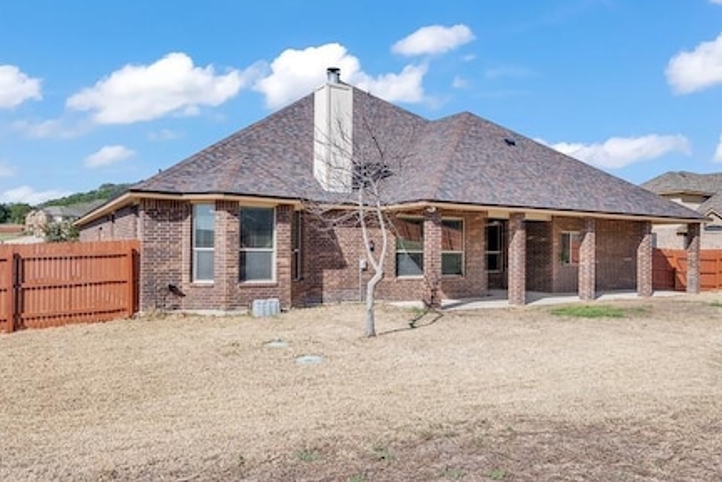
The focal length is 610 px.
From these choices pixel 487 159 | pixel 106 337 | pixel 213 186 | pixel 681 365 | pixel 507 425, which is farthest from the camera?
pixel 487 159

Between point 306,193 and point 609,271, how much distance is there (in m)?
12.5

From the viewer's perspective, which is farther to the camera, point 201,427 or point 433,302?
point 433,302

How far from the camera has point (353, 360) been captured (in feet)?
34.2

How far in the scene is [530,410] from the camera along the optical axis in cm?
695

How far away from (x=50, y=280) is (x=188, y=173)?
4235mm

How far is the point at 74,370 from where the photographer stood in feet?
32.7

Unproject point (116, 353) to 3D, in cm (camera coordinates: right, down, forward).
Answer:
(-431, 201, 1119)

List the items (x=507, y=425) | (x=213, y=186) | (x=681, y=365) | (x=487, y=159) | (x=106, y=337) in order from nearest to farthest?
(x=507, y=425) < (x=681, y=365) < (x=106, y=337) < (x=213, y=186) < (x=487, y=159)

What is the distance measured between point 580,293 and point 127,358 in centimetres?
1414

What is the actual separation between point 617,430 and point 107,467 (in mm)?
4860

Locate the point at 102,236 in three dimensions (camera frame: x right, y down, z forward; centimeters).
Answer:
(-895, -13, 2219)

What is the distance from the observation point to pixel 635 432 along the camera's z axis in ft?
19.5

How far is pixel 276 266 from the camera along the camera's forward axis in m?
16.3

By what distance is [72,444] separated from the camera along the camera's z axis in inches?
246

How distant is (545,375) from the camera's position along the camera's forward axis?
29.3 feet

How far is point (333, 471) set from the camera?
16.9 feet

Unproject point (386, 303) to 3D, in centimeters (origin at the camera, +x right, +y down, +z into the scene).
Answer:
(77, 181, 1747)

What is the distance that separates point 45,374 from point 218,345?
295 cm

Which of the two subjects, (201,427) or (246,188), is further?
(246,188)

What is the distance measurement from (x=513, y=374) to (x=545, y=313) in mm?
6949

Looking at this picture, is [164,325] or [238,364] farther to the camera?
[164,325]

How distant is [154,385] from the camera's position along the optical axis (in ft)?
29.1
